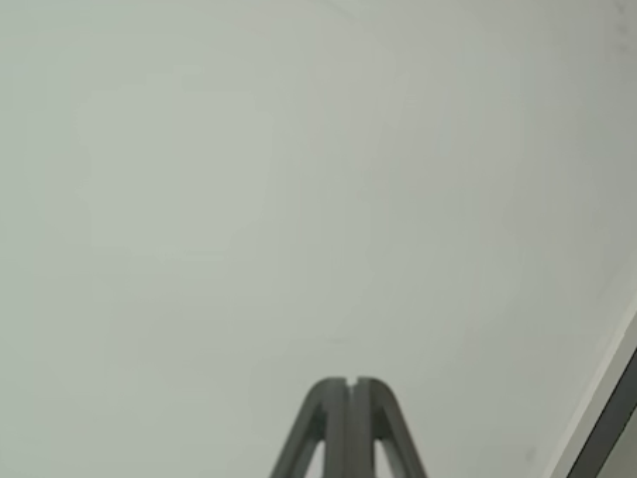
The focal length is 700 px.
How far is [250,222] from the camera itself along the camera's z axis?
67.3 centimetres

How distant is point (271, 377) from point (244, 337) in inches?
2.26

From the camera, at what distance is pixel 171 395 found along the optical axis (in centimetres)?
75.0

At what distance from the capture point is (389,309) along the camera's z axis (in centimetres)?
71.6

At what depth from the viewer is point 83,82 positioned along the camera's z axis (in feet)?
2.035

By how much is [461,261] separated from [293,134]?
0.679 ft

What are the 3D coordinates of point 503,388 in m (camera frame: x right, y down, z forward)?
(0.208, 0.168, 0.761)

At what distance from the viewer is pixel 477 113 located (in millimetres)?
639

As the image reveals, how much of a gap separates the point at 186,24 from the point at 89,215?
0.195m

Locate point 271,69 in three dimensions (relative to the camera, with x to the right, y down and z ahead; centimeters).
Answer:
(-4.1, -14.1, 62.0)

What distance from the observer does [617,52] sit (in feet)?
2.036

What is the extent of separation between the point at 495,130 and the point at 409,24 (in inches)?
4.78

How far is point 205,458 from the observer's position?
0.788m

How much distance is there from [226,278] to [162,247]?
0.219 feet

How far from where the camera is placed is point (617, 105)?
640 millimetres

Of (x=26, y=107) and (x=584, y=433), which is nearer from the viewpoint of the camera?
(x=26, y=107)

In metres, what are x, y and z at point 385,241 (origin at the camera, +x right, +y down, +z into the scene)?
(0.064, 0.003, 0.685)

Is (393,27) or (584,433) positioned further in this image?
(584,433)

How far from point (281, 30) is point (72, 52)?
173 millimetres

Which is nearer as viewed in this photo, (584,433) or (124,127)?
(124,127)

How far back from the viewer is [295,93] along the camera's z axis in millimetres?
628
